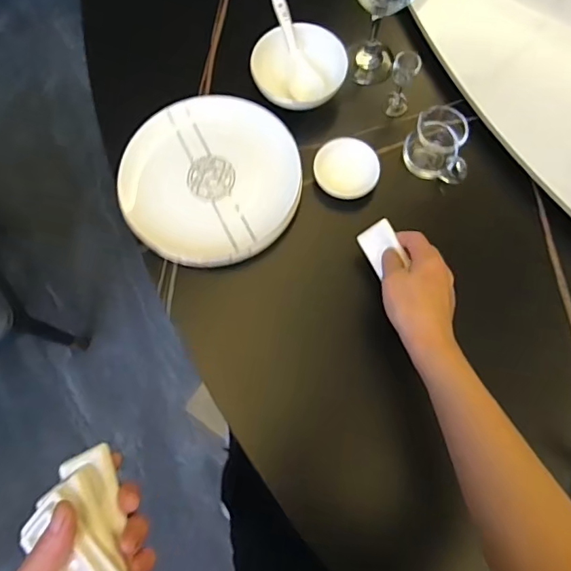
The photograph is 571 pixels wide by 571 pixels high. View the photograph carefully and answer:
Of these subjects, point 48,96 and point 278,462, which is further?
point 48,96

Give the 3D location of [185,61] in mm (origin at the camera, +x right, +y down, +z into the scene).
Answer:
(-150, -335, 715)

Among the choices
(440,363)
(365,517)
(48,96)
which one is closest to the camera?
(440,363)

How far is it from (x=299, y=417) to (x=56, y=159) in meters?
1.157

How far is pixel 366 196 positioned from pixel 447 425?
0.264m

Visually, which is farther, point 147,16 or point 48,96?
point 48,96

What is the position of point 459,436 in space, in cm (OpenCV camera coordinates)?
(13.3, 11.3, 39.4)

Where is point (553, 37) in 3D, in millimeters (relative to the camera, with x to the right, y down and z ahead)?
(348, -324, 609)

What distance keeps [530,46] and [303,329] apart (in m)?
0.531

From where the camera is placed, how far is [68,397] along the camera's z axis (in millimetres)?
1288

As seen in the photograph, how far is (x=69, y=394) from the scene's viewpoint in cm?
128.8

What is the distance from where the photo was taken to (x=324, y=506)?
32.78 inches

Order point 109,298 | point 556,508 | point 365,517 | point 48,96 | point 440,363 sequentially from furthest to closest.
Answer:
point 48,96 > point 109,298 > point 365,517 > point 440,363 > point 556,508

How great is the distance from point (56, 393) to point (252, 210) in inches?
38.58

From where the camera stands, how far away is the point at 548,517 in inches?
13.08

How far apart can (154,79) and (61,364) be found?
85.6 cm

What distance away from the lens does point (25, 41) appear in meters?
1.494

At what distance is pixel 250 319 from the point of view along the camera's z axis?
84.0 centimetres

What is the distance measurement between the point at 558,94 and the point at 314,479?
66.8 cm

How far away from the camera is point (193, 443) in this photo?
49.77 inches

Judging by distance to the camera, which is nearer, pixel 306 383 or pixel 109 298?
pixel 306 383

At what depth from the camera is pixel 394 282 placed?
439 millimetres

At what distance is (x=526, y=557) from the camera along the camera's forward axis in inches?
12.98
